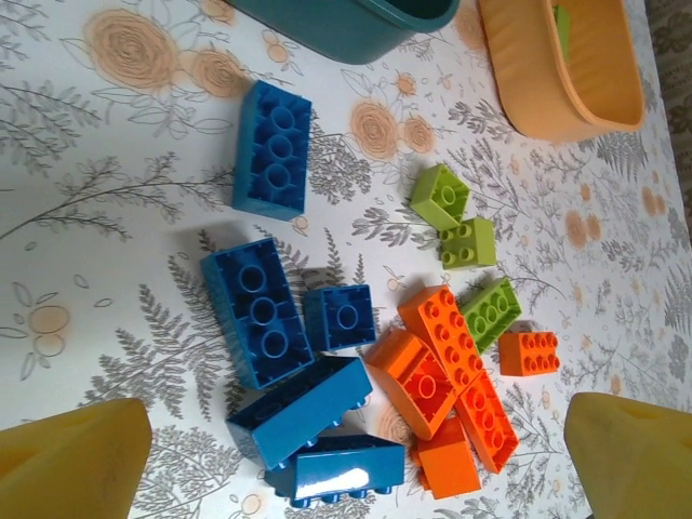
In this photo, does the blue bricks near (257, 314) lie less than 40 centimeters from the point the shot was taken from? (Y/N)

Y

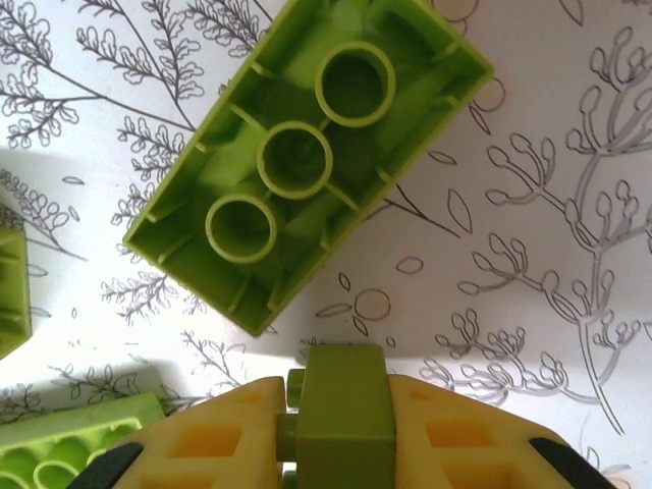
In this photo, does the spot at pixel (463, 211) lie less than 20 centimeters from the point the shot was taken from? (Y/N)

Y

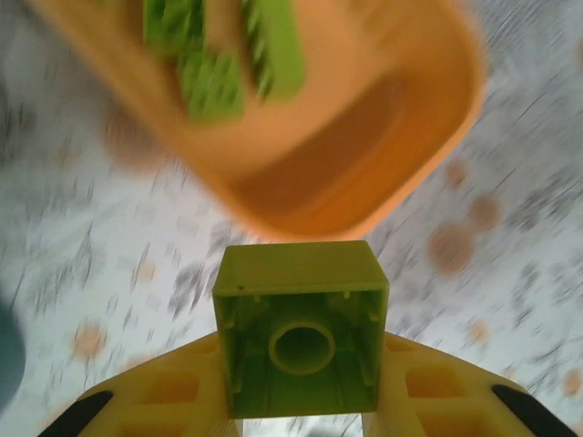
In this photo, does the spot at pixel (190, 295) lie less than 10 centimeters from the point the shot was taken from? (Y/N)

N

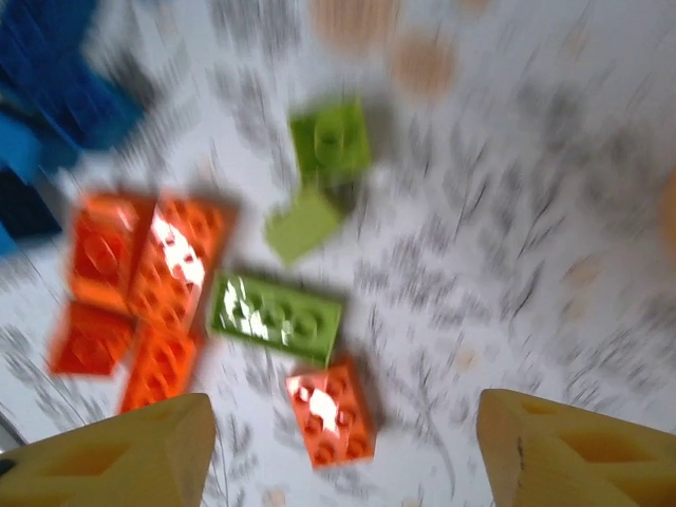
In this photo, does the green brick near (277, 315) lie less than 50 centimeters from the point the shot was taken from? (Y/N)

Y

